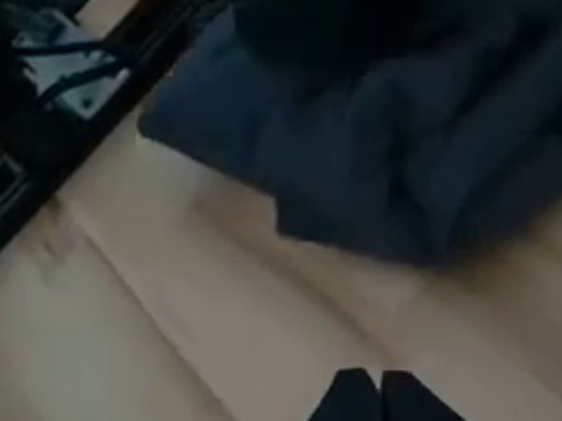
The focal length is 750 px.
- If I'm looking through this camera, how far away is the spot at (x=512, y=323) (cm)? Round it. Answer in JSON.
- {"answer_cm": 33}
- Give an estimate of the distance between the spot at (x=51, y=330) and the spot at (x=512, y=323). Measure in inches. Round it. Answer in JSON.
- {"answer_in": 12}
